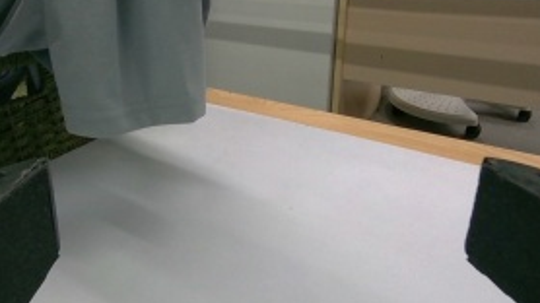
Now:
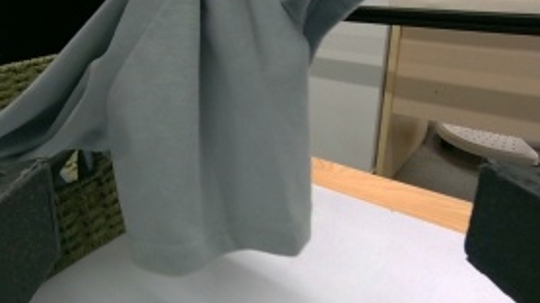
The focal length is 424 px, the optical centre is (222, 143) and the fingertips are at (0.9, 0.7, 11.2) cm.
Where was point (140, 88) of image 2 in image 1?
out of view
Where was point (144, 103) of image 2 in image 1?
out of view
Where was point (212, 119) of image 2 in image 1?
[129, 20]
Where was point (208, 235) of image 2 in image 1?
[128, 110]
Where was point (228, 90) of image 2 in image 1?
out of view
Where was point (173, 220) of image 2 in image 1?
[97, 91]
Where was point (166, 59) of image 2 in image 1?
out of view
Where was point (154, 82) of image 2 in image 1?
out of view
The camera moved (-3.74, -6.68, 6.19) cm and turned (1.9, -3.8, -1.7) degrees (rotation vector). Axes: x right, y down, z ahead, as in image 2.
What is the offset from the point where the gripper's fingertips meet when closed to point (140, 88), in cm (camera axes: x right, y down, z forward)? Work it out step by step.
In image 1: out of view, so can't triangulate
Estimated depth: about 19.4 cm
Right of the camera = (x - centre x) * depth / focal length = (140 - 222) * 19.4 / 424 = -3.8 cm
Down from the camera = (y - centre y) * depth / focal length = (88 - 143) * 19.4 / 424 = -2.5 cm
From the fingertips = (right, down, depth) - fingertips = (-3.8, -2.5, 19.4) - (0.9, 0.7, 11.2) = (-4.7, -3.2, 8.2) cm
Between the fingers? no
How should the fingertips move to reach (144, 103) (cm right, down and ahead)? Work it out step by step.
In image 1: out of view, so can't triangulate
Estimated depth: about 19.5 cm
Right of the camera = (x - centre x) * depth / focal length = (144 - 222) * 19.5 / 424 = -3.6 cm
Down from the camera = (y - centre y) * depth / focal length = (103 - 143) * 19.5 / 424 = -1.8 cm
From the fingertips = (right, down, depth) - fingertips = (-3.6, -1.8, 19.5) - (0.9, 0.7, 11.2) = (-4.5, -2.5, 8.3) cm
Between the fingers? no
